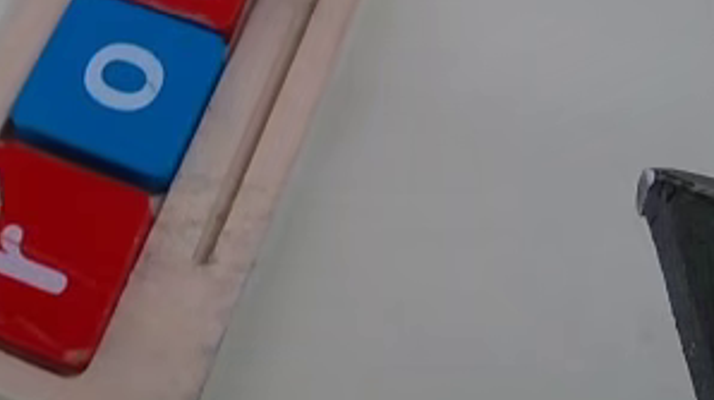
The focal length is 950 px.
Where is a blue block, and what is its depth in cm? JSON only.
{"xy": [125, 75], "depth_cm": 16.8}
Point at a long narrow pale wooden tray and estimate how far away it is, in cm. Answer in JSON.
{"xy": [135, 394], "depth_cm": 14.7}
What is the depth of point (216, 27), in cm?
17.4
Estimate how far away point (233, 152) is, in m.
0.167
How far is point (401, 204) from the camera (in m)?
0.160
